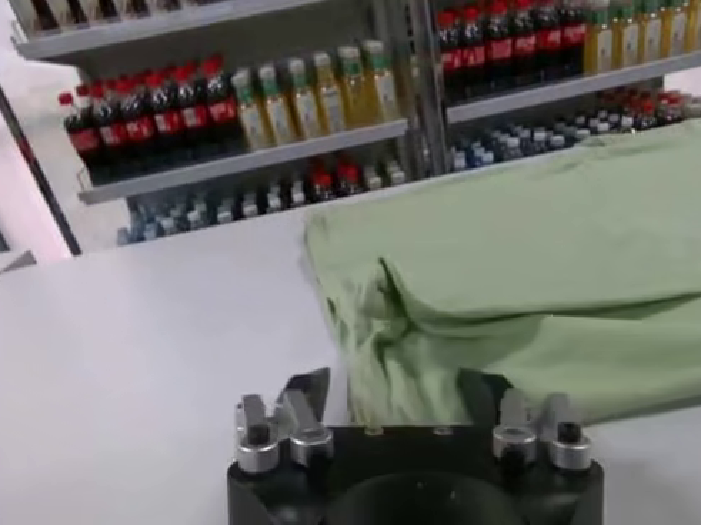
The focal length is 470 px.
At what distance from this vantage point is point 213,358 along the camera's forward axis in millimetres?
288

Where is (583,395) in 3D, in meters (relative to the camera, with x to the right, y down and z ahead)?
(0.110, 0.063, 0.215)

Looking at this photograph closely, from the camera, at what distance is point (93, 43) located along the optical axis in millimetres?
1133

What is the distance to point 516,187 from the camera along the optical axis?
444mm

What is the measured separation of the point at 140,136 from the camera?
121.8 centimetres

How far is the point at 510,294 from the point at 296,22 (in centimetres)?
137.1

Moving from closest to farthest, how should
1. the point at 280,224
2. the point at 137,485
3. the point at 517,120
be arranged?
1. the point at 137,485
2. the point at 280,224
3. the point at 517,120

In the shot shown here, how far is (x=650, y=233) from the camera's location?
1.048 feet

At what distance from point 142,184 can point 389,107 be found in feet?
2.207

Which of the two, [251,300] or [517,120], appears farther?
[517,120]

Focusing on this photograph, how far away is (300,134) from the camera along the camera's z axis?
127.2 centimetres

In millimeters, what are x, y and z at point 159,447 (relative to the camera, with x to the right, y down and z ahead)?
(-93, 90, 230)

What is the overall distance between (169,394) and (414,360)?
0.138 meters

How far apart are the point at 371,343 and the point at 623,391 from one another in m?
0.122

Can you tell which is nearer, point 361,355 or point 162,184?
point 361,355

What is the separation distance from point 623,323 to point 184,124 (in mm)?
1200

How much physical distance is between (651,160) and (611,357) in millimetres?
313

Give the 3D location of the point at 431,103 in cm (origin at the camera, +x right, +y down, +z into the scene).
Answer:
(20.0, -38.9, 115.0)

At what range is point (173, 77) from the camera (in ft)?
3.937

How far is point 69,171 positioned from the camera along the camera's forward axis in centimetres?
163.4

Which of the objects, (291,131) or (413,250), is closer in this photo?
(413,250)

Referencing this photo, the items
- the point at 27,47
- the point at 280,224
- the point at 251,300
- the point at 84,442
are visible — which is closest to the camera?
the point at 84,442

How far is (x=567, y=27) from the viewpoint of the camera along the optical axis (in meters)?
1.230
